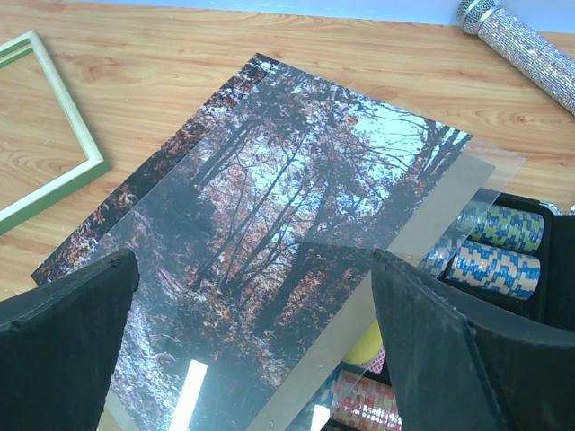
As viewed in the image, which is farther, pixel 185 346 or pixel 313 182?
pixel 313 182

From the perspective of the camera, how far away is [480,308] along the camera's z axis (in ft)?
0.30

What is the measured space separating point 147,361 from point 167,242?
0.12m

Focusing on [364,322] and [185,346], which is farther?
[185,346]

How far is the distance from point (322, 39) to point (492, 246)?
369 millimetres

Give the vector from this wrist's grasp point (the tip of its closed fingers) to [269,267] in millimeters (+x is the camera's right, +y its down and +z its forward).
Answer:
(-2, 31, 213)

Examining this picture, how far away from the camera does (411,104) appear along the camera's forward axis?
1.585 feet

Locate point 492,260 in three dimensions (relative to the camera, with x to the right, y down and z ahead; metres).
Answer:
(0.176, 0.039, 0.340)

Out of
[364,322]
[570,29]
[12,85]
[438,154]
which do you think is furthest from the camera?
[12,85]

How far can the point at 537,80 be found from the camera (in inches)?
18.35

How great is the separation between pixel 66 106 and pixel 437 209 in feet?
1.61

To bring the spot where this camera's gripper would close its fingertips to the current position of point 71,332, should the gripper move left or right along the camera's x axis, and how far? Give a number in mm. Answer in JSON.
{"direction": "left", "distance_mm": 42}

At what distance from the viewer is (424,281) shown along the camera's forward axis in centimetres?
11.1

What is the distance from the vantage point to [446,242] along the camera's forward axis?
0.34m

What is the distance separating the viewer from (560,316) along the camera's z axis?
32.0 centimetres

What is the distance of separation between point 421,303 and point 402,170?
0.953 ft

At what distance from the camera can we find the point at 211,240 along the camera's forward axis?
1.287 ft

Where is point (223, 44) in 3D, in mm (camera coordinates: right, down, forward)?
(-96, -256, 568)

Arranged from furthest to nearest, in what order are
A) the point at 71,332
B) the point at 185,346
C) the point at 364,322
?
the point at 185,346, the point at 364,322, the point at 71,332

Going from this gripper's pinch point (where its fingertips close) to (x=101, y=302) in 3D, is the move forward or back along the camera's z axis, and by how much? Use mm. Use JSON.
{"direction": "back", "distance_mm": 35}

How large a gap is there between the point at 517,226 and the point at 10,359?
382 millimetres

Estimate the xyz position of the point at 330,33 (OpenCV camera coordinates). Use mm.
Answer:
(61, -262, 556)

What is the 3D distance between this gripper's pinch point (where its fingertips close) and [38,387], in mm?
81

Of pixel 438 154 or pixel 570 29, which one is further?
pixel 570 29

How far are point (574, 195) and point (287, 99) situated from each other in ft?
1.05

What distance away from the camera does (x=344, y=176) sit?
388mm

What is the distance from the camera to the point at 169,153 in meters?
0.46
